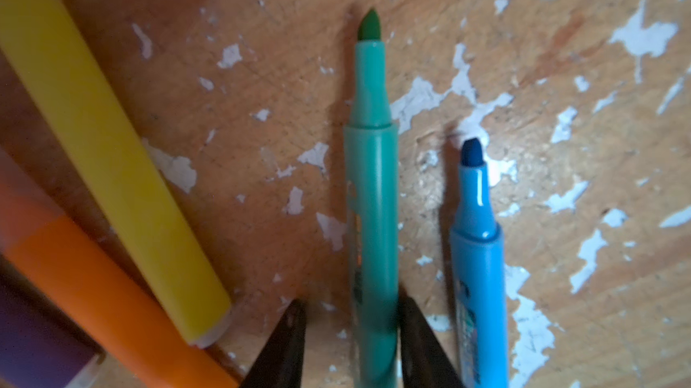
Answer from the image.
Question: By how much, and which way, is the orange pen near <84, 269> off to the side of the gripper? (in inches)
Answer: left 3in

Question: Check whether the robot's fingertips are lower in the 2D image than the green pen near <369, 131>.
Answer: yes

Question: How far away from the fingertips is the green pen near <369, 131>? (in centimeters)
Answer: 6cm

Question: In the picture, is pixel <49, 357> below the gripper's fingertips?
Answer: yes

